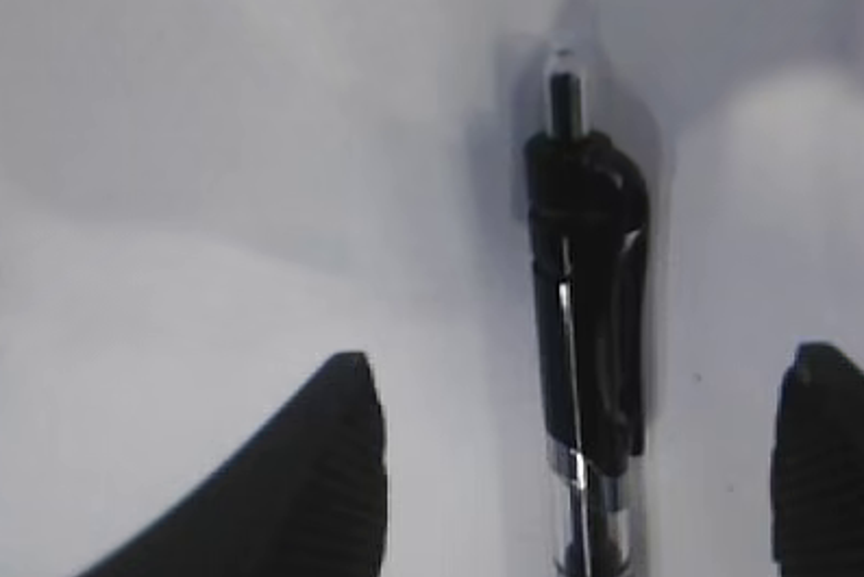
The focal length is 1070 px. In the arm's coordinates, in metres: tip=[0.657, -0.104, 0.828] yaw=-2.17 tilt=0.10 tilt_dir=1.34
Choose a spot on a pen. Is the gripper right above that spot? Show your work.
Pen: at (593, 395)
Spot straight below the gripper: (582, 281)
Gap right in the image ≈ 0.001 m
Gap up in the image ≈ -0.017 m
Image right, in the arm's axes = (cos(yaw), sin(yaw)) = (cos(-2.17), sin(-2.17)) = (-0.564, -0.826)
Image up, in the arm's axes = (-sin(yaw), cos(yaw)) = (0.826, -0.564)
Move = gap right * image right + gap up * image up = 0.001 * (-0.564, -0.826) + (-0.017) * (0.826, -0.564) = (-0.015, 0.009) m
New position = tip + move = (0.657, -0.104) + (-0.015, 0.009) = (0.642, -0.095) m
Length of the move = sqrt((-0.015)^2 + 0.009^2) = 0.017 m
Lined up (within 0.02 m)? 0.017 < 0.02, so yes
